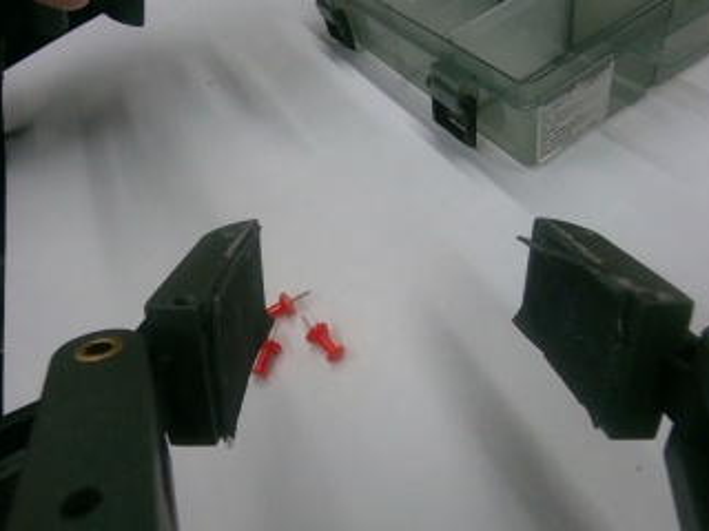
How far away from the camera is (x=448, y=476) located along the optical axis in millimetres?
137

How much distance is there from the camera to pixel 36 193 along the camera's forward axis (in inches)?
11.99

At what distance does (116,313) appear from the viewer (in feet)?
0.717

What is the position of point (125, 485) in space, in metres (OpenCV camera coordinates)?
(-0.023, 0.022, 0.049)

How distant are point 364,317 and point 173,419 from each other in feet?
0.350

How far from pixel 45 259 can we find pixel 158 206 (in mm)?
70

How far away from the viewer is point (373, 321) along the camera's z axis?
174 mm

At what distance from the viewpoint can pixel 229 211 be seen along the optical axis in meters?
0.235

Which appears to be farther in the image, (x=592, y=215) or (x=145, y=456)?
(x=592, y=215)

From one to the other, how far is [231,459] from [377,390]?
2.12 inches

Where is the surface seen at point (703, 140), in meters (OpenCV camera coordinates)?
(0.131, -0.047, 0.177)

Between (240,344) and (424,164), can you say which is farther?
(424,164)

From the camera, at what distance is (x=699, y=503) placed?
62 mm

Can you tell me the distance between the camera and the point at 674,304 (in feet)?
0.227

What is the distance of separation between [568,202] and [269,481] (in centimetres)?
14.4

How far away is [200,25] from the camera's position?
0.375 m

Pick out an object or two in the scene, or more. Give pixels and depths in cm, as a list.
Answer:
- pins (329,344): 17.0 cm
